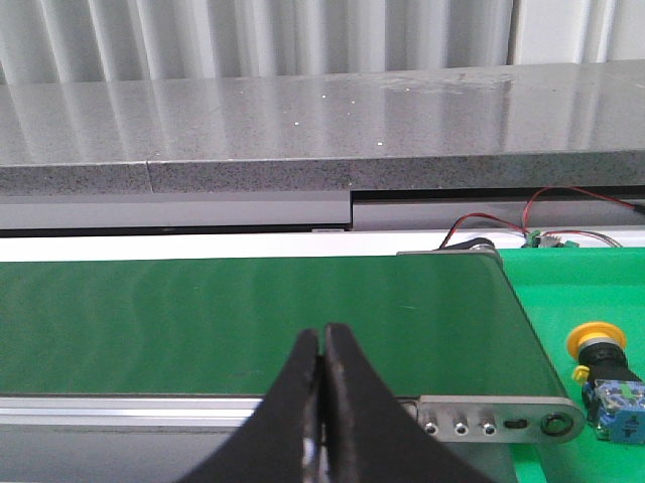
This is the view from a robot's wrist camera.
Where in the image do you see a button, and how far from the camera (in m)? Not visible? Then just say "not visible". column 602, row 377, 0.316 m
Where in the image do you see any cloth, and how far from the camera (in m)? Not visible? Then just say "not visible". not visible
